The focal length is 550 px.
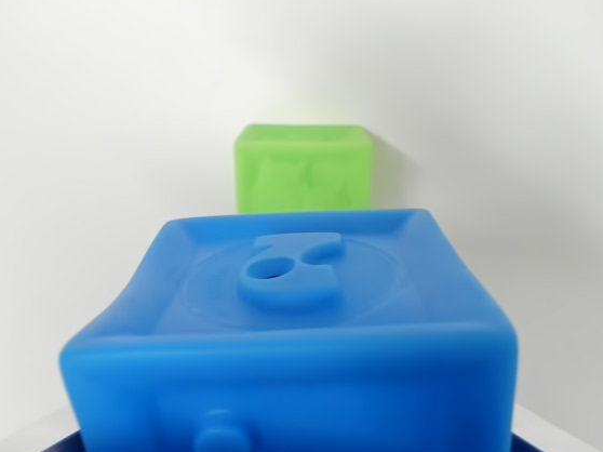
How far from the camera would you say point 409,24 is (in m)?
0.246

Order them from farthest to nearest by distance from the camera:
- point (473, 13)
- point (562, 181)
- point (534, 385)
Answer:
point (534, 385) → point (562, 181) → point (473, 13)

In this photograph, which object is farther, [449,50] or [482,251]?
[482,251]

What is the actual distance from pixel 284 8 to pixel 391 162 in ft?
0.282

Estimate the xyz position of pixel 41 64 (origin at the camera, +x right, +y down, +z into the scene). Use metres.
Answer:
(-0.119, -0.074, 0.253)

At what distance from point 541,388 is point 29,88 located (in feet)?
0.983

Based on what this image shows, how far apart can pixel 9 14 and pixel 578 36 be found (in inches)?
10.06

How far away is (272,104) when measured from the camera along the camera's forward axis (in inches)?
10.09

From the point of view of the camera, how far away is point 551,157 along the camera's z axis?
261 millimetres

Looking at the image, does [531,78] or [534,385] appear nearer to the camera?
[531,78]

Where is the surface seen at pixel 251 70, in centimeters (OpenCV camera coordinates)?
(-2.3, -7.1, 25.2)

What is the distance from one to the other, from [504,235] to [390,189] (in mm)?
62

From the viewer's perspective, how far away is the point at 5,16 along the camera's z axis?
24.8cm

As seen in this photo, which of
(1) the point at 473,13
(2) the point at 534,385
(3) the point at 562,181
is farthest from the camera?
(2) the point at 534,385

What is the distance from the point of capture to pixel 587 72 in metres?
0.250

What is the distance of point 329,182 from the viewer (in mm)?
214

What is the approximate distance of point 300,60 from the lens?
0.251 metres

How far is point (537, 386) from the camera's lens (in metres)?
0.296

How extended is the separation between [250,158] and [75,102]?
0.337ft

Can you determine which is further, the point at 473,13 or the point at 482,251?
the point at 482,251

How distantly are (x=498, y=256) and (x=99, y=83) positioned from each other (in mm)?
210

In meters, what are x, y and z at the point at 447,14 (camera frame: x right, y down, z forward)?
(0.065, -0.095, 0.244)

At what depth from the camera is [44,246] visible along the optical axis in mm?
277
